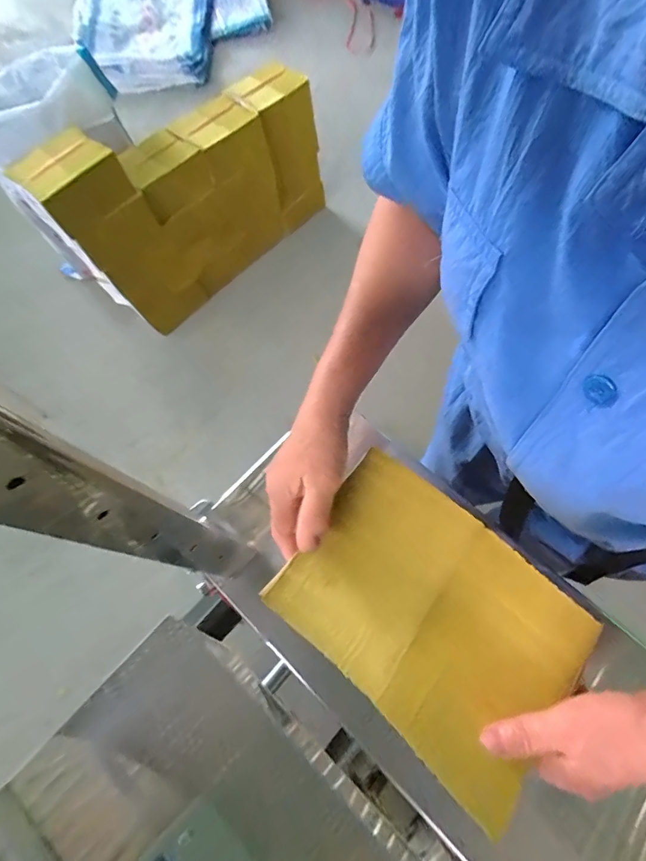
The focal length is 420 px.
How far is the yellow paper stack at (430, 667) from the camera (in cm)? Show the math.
Endpoints: (265, 585), (517, 801)
True size: about 26.1 cm
Apparent size = sqrt((517 - 265)^2 + (801 - 585)^2) = 332 px
Distance from the camera = focal length * true size / apparent size = 420 * 26.1 / 332 = 33.0 cm
